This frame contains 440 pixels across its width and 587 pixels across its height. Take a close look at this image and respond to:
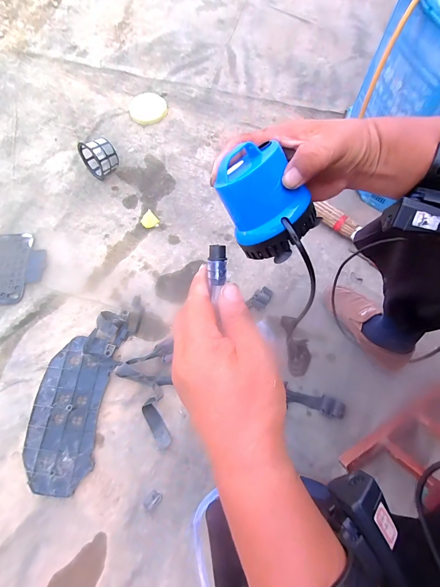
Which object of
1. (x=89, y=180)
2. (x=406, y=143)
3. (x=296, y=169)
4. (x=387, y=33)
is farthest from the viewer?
(x=89, y=180)

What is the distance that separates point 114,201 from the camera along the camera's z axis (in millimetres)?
903

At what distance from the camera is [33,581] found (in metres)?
0.586

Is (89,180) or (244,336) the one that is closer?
(244,336)

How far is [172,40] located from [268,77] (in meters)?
0.443

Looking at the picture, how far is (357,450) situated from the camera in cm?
63.7

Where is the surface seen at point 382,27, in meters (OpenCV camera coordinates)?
(0.633, -1.038, 1.110)

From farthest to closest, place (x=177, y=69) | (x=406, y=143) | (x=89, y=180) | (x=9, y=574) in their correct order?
(x=177, y=69) > (x=89, y=180) > (x=9, y=574) > (x=406, y=143)

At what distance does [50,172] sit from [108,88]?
0.415m

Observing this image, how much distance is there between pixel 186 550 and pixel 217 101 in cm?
130.6

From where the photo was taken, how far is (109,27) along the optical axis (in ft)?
3.970

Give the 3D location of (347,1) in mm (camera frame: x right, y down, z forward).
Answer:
(519, -1187, 1157)

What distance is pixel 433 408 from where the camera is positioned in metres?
0.638

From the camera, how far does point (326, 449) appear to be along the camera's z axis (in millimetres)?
645

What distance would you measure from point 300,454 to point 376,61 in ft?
3.135

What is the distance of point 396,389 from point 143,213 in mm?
838

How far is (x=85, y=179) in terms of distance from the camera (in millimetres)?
932

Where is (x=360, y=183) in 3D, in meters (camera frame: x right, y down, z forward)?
(0.143, -0.112, 0.291)

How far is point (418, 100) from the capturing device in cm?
61.1

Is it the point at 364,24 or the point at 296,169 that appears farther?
the point at 364,24

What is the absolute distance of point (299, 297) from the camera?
31.50 inches

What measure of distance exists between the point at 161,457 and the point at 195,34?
1514 millimetres

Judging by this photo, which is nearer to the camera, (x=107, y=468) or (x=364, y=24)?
(x=107, y=468)
